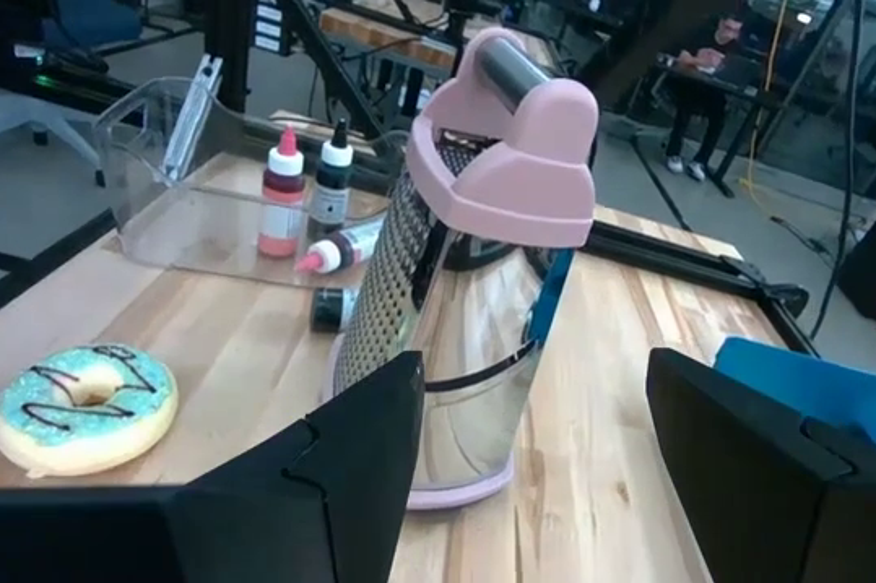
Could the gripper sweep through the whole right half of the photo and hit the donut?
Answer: No.
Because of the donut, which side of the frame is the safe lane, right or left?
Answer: Right.
